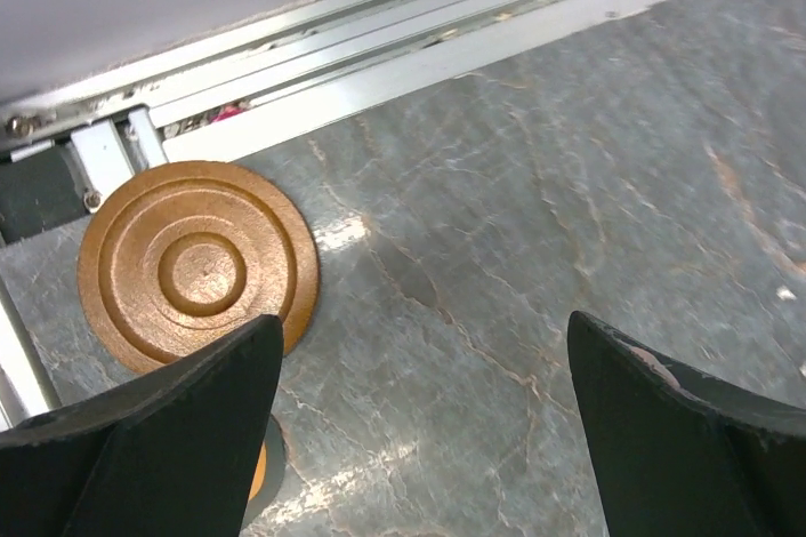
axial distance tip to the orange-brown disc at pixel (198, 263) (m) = 0.070
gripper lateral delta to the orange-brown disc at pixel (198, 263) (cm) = 10.8 left
